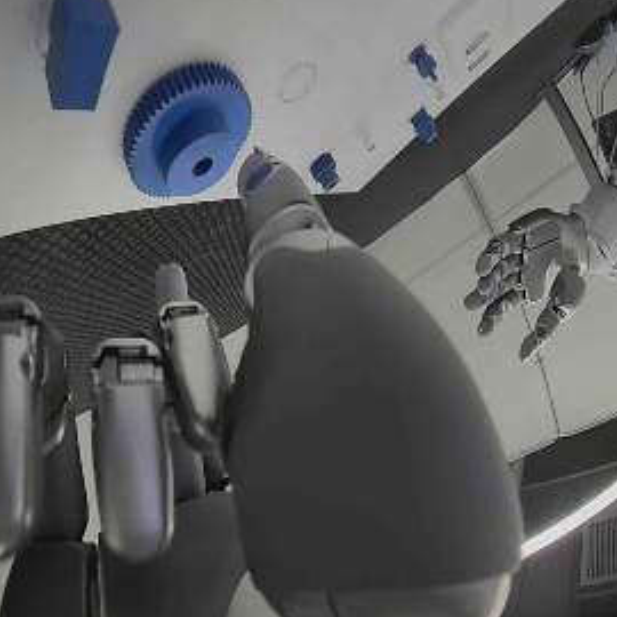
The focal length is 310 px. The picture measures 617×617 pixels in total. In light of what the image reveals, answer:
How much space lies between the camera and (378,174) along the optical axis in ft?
1.382

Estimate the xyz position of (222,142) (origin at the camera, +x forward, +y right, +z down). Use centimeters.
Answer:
(12.2, -3.6, -5.8)

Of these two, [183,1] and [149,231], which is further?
[149,231]

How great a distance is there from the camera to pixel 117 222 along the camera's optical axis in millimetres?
155

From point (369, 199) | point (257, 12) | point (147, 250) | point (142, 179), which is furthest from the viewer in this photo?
point (369, 199)

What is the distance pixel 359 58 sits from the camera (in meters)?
0.163

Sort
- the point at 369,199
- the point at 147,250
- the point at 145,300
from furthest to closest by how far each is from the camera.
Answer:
1. the point at 369,199
2. the point at 145,300
3. the point at 147,250

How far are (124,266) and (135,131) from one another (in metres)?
0.128

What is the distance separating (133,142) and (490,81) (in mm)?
446

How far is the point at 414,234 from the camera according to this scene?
1.458 metres

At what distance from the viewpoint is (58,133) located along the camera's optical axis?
0.084m

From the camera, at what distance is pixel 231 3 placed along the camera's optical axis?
8.9 centimetres

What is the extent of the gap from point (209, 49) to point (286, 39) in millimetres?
39

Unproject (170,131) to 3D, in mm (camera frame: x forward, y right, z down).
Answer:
(109, -54, -58)

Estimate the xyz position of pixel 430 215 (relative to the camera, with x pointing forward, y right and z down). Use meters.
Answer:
(1.418, 0.594, -0.352)

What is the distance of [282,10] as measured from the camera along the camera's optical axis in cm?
10.5

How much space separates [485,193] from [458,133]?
975 millimetres

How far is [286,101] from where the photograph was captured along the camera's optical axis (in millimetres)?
161

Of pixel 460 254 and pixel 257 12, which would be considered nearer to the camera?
pixel 257 12

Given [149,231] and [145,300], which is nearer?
[149,231]

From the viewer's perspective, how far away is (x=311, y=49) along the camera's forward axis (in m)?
0.136

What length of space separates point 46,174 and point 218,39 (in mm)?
84

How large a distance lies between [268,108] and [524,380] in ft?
5.227
